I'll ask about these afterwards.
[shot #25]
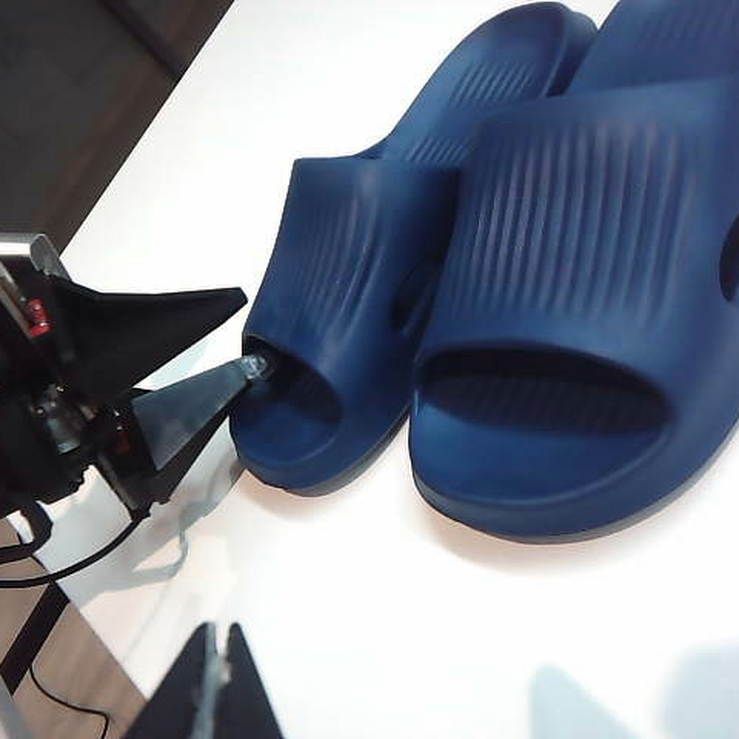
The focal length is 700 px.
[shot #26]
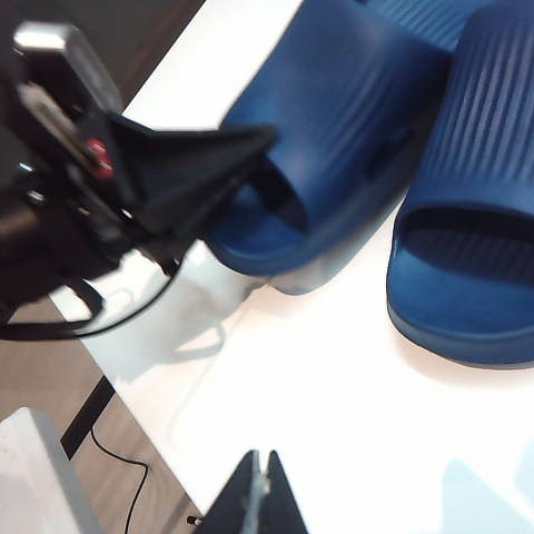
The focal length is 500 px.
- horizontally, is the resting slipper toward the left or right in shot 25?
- Right.
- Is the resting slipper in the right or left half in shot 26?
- Right.
